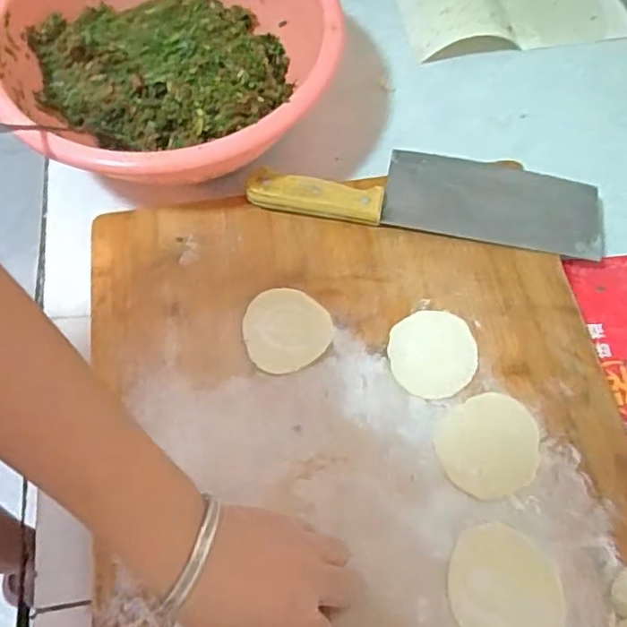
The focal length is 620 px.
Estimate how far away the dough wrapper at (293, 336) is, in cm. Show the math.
Endpoints: (241, 331), (334, 331)
True size ~ 6.9 cm
Apparent size = 334 - 241 = 93 px
Depth = focal length * true size / apparent size = 620 * 6.9 / 93 = 46.0 cm
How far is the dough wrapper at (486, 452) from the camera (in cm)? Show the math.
Endpoints: (487, 392), (487, 499)
True size ~ 7.4 cm
Apparent size = 499 - 392 = 107 px
Depth = focal length * true size / apparent size = 620 * 7.4 / 107 = 42.9 cm
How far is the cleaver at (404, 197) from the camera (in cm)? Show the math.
Endpoints: (255, 179), (604, 235)
True size ~ 29.3 cm
Apparent size = sqrt((604 - 255)**2 + (235 - 179)**2) = 353 px
Depth = focal length * true size / apparent size = 620 * 29.3 / 353 = 51.5 cm
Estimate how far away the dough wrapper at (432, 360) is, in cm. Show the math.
Endpoints: (387, 353), (478, 353)
True size ~ 6.7 cm
Apparent size = 478 - 387 = 91 px
Depth = focal length * true size / apparent size = 620 * 6.7 / 91 = 45.6 cm
